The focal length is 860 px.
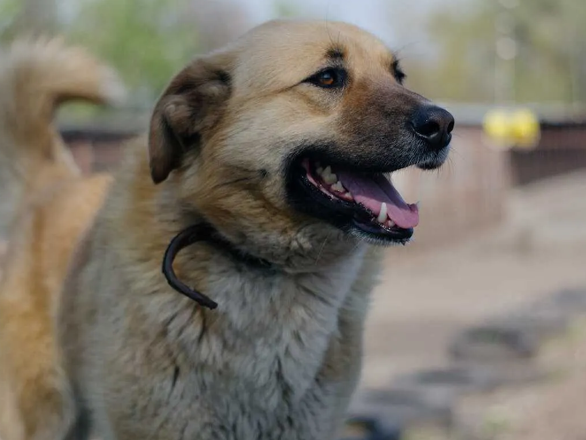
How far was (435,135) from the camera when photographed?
2.51m

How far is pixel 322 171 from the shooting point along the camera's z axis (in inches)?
103

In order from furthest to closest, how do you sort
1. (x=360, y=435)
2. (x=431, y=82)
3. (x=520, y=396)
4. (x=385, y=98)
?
(x=431, y=82), (x=520, y=396), (x=360, y=435), (x=385, y=98)

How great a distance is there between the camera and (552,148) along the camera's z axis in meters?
30.9

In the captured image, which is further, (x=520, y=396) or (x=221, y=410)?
(x=520, y=396)

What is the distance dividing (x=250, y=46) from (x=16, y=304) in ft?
4.85

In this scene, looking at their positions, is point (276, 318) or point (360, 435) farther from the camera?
point (360, 435)

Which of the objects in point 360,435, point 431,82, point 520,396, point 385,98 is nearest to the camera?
point 385,98

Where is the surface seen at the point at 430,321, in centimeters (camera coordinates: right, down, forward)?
(141, 104, 890)

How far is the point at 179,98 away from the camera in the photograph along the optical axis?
2.62 m

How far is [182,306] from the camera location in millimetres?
2612

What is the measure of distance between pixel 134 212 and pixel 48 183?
130 cm

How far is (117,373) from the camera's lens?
263 cm

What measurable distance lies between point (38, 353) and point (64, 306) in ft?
0.96

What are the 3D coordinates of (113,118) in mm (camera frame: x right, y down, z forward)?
(-6752, -3786, 32248)

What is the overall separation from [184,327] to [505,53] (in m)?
52.3

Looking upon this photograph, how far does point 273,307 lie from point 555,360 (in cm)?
422

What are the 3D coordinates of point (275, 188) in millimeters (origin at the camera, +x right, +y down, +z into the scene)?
(-53, -93, 2552)

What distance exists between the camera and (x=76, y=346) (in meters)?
2.92

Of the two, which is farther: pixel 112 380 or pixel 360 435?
pixel 360 435

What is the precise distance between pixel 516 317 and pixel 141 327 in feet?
17.5

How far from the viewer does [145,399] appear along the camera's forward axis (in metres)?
2.59

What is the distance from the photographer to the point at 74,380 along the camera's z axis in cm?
301
